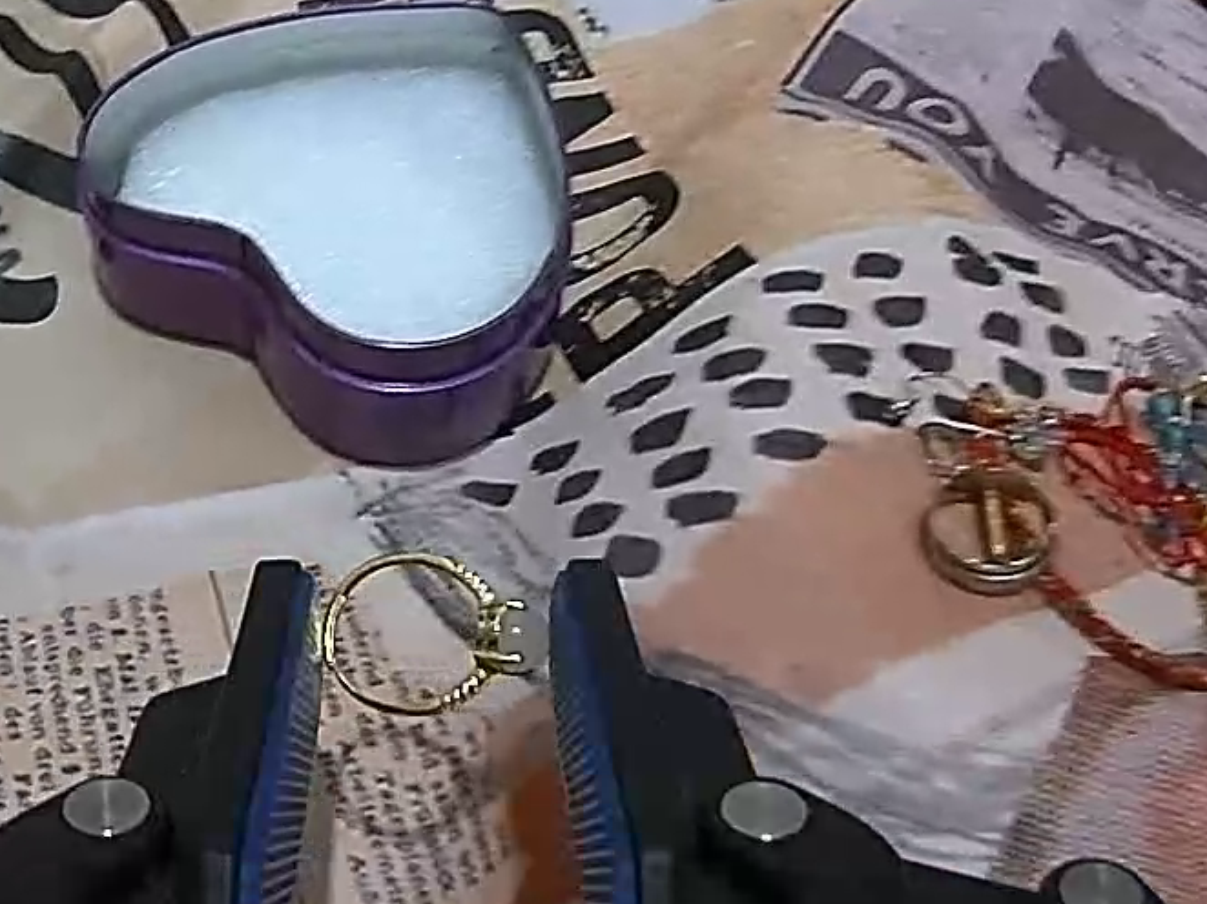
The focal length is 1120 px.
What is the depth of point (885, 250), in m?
0.208
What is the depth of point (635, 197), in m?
0.253
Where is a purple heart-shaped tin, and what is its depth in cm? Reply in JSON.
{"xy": [394, 396], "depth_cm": 19.5}
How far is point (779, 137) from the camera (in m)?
0.238
